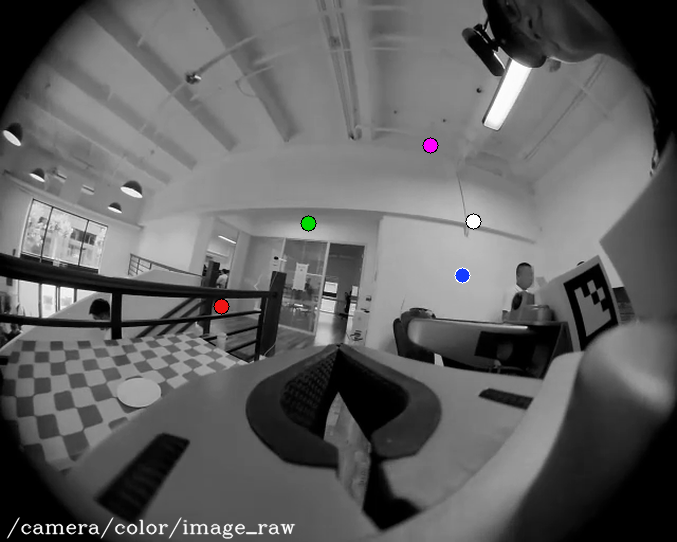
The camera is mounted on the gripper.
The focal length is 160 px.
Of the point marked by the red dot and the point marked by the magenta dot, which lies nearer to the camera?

The point marked by the magenta dot.

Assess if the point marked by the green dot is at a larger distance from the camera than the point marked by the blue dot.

Yes.

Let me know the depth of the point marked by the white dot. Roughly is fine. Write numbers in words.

One hundred fifty-seven centimetres.

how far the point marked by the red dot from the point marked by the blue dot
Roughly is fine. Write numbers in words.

Five hundred five centimetres.

